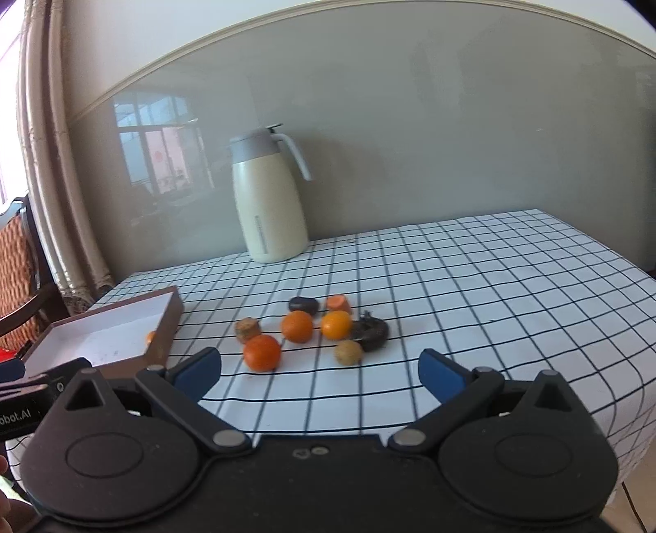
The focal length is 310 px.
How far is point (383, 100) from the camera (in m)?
0.566
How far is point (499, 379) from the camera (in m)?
0.078
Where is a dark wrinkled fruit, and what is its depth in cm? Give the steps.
Position in the image: (370, 332)
Opposite edges: (359, 343), (382, 319)
Size in the image = √((382 − 359)² + (343 − 319)²) = 33 px
True size ≈ 3.6 cm
Depth = focal length × true size / size in the image = 310 × 3.6 / 33 = 33.8 cm
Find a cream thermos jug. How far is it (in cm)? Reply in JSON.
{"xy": [269, 211], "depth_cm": 57.1}
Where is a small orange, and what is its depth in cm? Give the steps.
Position in the image: (263, 348)
Opposite edges: (242, 353), (280, 353)
Size in the image = 280 − 242 = 38 px
True size ≈ 4.0 cm
Depth = focal length × true size / size in the image = 310 × 4.0 / 38 = 32.6 cm
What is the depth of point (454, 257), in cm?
47.4
